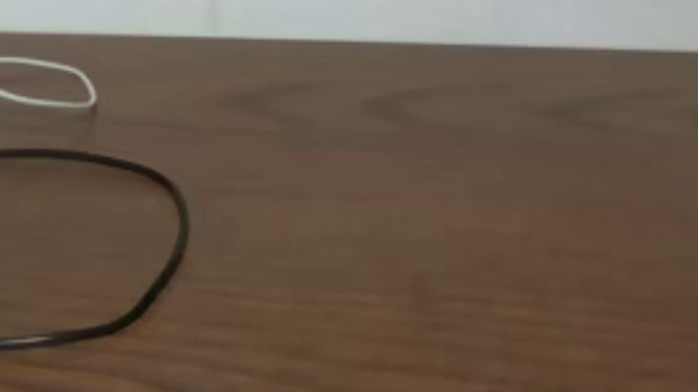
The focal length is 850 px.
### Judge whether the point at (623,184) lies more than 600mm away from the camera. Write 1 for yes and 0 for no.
0

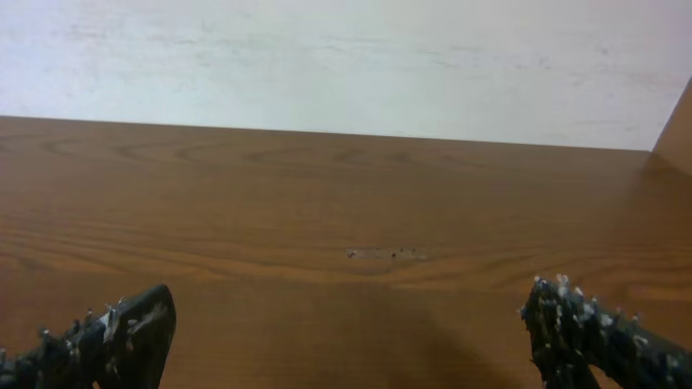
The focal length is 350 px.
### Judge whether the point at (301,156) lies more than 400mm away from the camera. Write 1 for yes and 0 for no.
1

